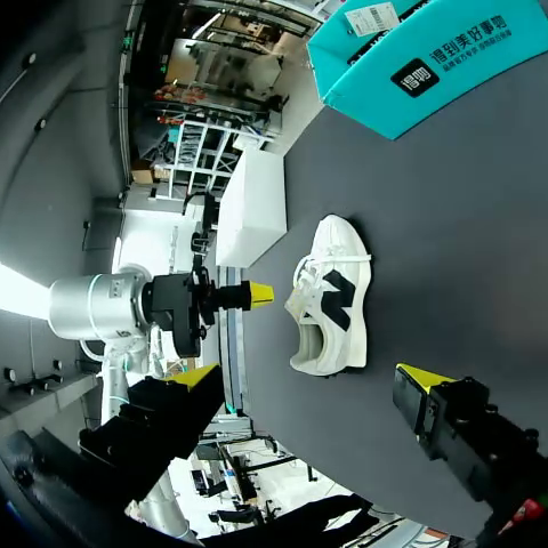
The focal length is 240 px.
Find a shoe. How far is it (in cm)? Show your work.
Position in the image: (331, 279)
Opposite edges: (292, 293), (364, 297)
Size in the image = sqrt((364 - 292)**2 + (297 - 293)**2) = 72 px
Actual size ~ 12.2 cm
Depth = focal length * actual size / size in the image = 240 * 12.2 / 72 = 40.7 cm
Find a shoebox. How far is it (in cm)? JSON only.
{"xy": [395, 88], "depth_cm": 24.1}
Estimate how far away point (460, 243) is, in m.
0.264
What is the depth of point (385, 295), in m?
0.374
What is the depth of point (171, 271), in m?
3.676
